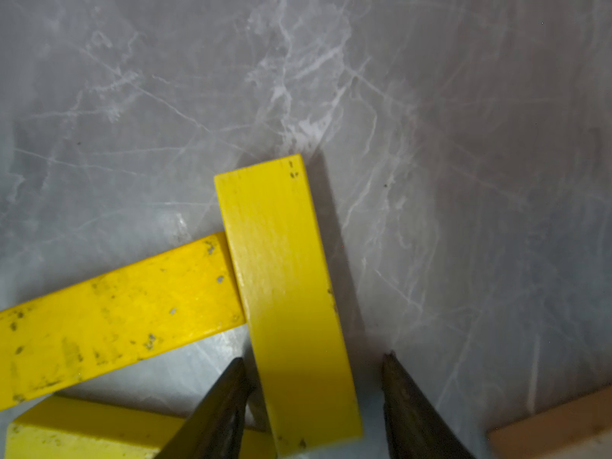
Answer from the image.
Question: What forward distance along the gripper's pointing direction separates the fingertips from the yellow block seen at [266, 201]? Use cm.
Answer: 1.6 cm

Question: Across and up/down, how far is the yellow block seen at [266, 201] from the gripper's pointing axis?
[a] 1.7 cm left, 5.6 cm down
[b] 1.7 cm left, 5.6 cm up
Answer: [b] 1.7 cm left, 5.6 cm up

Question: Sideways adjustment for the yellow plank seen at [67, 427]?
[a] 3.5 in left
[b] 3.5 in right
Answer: [a] 3.5 in left

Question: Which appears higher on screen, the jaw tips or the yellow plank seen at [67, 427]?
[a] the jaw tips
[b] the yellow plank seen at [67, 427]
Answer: [a] the jaw tips

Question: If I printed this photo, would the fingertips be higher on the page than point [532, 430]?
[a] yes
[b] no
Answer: [a] yes

